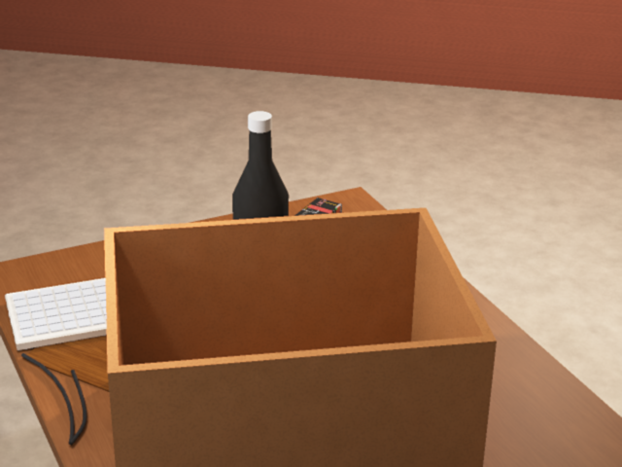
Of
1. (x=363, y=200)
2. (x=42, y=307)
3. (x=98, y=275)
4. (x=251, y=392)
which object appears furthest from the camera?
(x=363, y=200)

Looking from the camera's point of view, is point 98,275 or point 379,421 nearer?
point 379,421

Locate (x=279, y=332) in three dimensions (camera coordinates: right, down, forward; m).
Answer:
(-0.041, 0.128, 1.537)

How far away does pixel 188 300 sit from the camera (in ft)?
4.893

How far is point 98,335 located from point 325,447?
47.4cm

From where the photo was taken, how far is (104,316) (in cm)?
164.1

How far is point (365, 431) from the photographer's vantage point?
49.87 inches

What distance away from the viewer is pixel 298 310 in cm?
152.6

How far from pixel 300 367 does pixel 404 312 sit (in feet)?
1.209

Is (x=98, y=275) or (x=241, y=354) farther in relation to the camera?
(x=98, y=275)

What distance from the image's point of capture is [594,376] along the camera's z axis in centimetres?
260.9

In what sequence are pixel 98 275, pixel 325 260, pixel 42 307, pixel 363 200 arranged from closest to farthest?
pixel 325 260, pixel 42 307, pixel 98 275, pixel 363 200

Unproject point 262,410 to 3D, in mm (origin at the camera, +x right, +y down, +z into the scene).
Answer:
(-50, 183, 1231)

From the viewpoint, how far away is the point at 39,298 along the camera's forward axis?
1.675 metres

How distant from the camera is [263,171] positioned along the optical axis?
5.102ft

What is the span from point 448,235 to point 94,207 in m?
0.968

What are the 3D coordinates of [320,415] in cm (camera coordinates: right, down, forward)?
(1.0, 19.1, 124.7)

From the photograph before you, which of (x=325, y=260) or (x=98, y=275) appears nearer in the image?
(x=325, y=260)

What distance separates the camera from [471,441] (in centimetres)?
129.7

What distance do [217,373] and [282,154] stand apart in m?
2.412

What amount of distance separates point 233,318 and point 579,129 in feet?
8.151

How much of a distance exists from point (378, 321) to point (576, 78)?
263.3 centimetres

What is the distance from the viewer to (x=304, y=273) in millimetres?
1500
